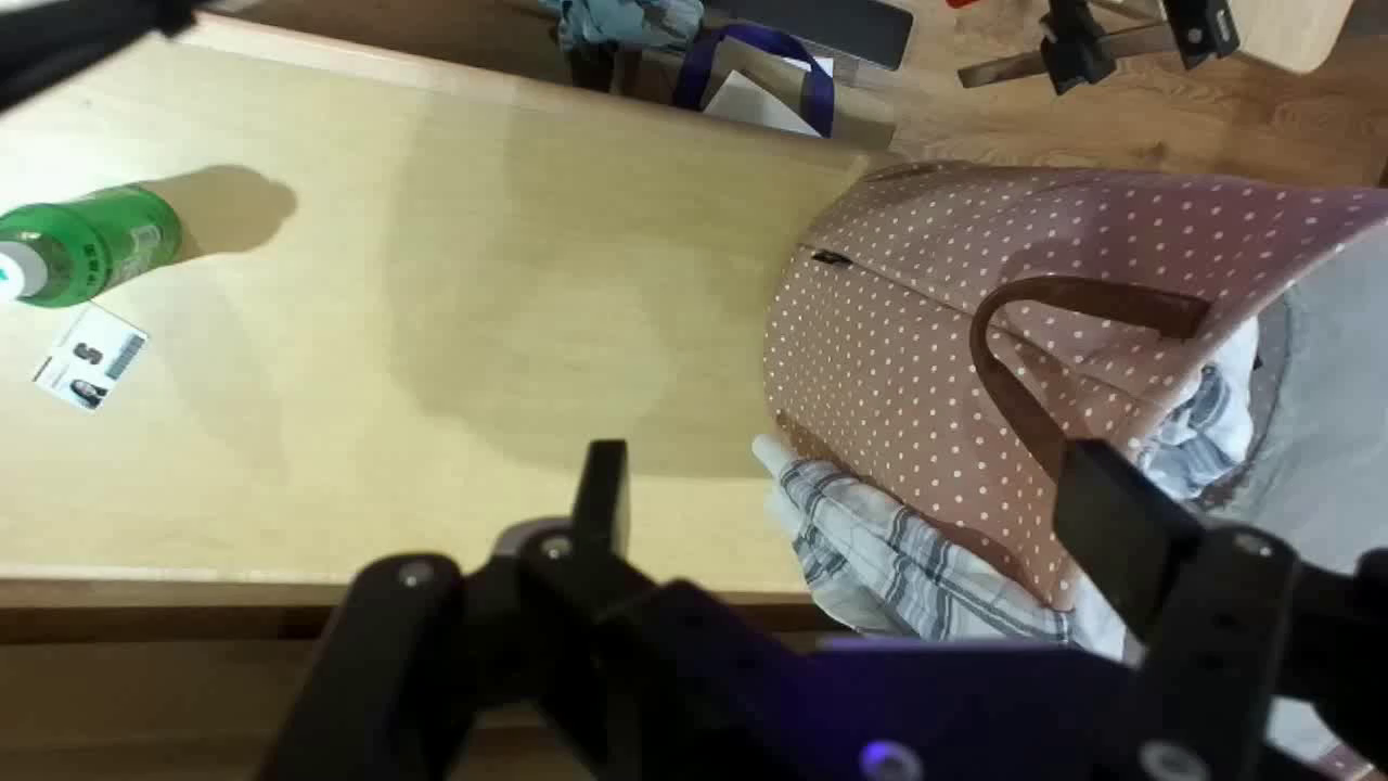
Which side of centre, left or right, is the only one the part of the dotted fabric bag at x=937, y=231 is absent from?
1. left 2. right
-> 1. left
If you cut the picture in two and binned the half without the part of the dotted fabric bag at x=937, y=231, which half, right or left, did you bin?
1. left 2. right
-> 1. left
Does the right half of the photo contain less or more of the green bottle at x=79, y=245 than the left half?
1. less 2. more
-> 1. less
